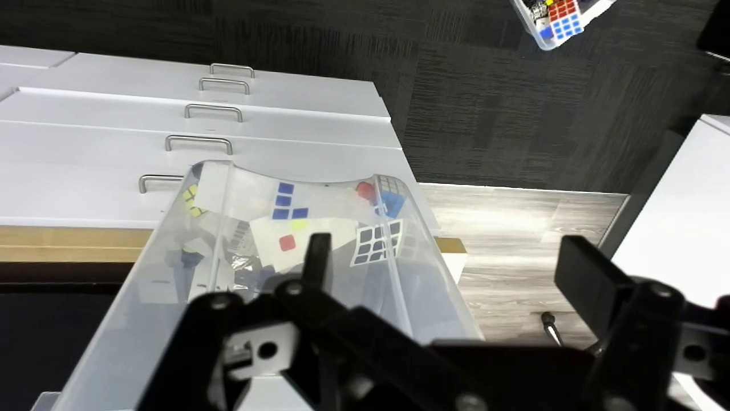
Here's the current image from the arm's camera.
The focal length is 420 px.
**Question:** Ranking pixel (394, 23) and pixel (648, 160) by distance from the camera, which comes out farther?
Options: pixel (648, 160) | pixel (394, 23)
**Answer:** pixel (648, 160)

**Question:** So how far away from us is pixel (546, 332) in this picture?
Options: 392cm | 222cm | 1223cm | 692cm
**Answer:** 222cm

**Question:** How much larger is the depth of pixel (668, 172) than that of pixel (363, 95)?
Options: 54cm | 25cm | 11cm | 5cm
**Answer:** 54cm

